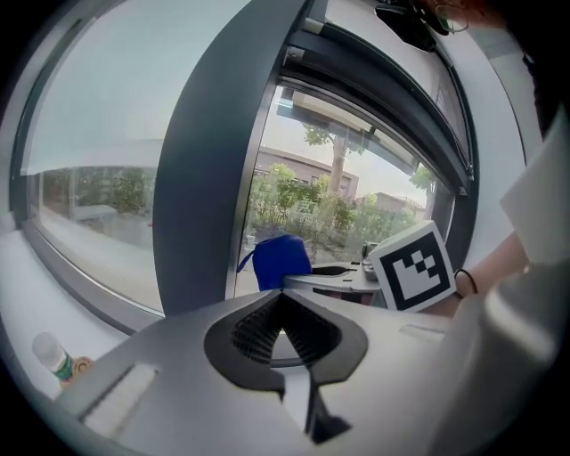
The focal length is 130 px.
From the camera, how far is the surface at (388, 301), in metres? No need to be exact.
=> 0.09 metres
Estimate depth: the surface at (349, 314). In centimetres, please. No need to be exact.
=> 6 centimetres
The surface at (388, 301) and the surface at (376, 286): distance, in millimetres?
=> 17 millimetres
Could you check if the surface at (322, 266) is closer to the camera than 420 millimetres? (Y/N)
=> Y
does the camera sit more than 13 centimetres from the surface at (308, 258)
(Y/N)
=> Y
